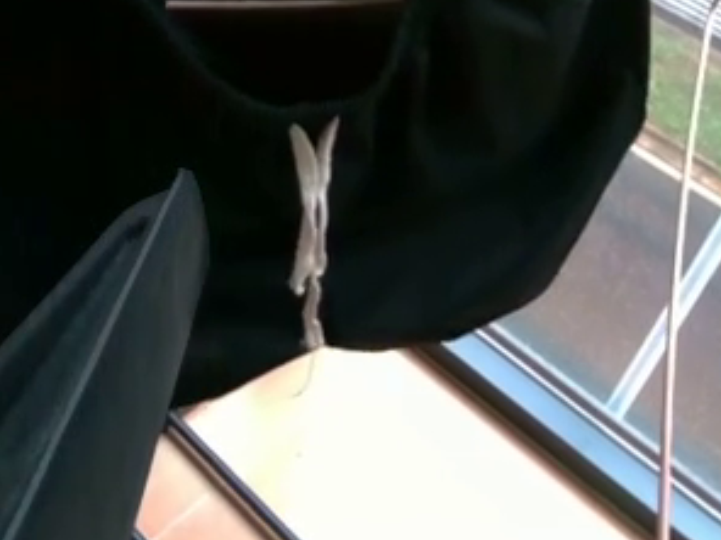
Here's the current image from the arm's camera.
[INFO] depth of the surface at (481,485): 116cm
[INFO] camera depth of the surface at (719,516): 109cm
[INFO] the surface at (425,417) observed depth: 122cm
[INFO] viewer distance to the surface at (568,380): 120cm
[INFO] the surface at (179,509) range from camera: 114cm
[INFO] the surface at (549,329) observed depth: 123cm
[INFO] the surface at (232,531) depth (from camera): 112cm
